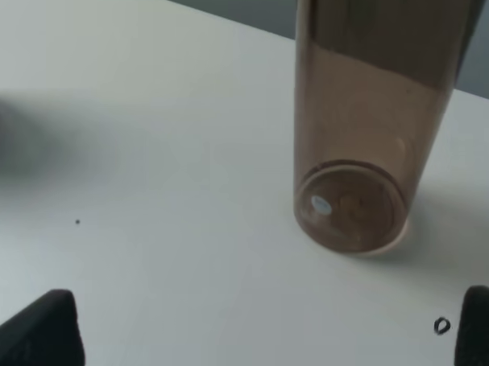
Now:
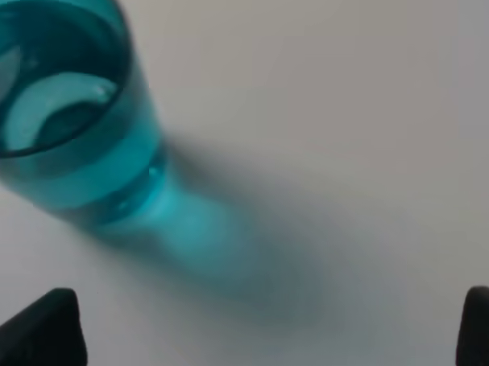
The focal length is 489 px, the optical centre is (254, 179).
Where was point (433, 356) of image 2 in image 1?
out of view
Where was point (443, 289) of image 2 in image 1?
out of view
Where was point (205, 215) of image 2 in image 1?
out of view
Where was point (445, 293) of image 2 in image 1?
out of view
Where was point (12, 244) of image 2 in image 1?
out of view
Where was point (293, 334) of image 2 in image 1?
out of view
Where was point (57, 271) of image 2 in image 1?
out of view
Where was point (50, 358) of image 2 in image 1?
on the gripper
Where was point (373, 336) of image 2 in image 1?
out of view
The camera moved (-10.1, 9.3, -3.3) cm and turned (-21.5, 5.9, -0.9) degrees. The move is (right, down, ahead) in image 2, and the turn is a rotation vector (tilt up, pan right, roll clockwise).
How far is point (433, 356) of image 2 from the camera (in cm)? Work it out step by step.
Same point in image 1: out of view, so can't triangulate
Depth by eye ≈ 21.2 cm
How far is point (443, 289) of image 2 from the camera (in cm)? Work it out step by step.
Same point in image 1: out of view, so can't triangulate
Depth by eye ≈ 22.1 cm
